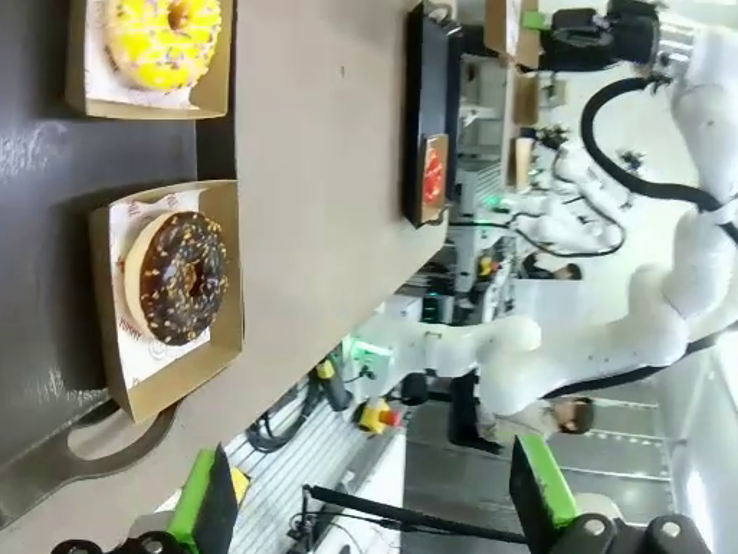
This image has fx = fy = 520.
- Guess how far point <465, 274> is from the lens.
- The depth is 2.590m.
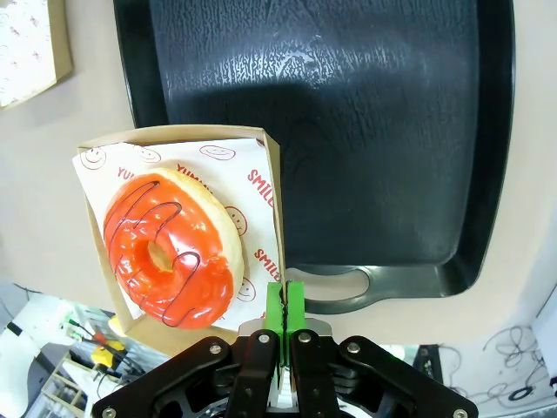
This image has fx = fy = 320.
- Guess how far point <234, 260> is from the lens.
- The depth is 0.145m.
